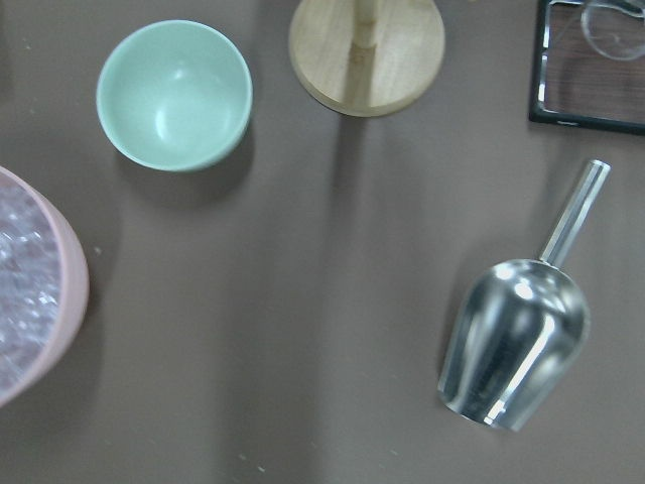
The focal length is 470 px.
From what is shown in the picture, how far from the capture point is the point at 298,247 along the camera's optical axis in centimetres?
43.2

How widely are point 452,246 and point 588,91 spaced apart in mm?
195

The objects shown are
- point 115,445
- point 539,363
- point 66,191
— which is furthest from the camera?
point 66,191

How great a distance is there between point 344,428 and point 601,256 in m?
0.28

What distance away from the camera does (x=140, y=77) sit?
0.43 meters

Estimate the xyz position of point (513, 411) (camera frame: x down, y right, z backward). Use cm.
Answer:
(14.4, 16.0, -39.2)

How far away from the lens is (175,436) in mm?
415

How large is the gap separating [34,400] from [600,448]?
0.50 m

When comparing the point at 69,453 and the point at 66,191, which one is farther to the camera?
the point at 66,191

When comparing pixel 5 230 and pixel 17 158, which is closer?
pixel 5 230

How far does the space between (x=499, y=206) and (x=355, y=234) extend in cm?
13.5

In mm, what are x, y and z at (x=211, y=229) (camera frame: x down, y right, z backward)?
(-10, -106, -438)

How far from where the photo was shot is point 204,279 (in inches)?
17.03

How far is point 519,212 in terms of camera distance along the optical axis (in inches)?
16.83

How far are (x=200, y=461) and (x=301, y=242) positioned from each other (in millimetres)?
214

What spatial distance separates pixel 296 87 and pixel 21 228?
0.910 feet

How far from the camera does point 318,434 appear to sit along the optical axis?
0.41 meters

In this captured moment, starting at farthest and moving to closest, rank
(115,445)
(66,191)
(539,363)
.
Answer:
(66,191)
(115,445)
(539,363)

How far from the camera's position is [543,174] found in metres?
0.43

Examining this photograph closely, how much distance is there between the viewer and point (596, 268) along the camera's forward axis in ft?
1.37

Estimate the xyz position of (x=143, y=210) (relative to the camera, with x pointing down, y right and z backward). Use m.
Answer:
(-0.029, -0.172, -0.444)

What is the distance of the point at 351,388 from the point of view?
41.4cm
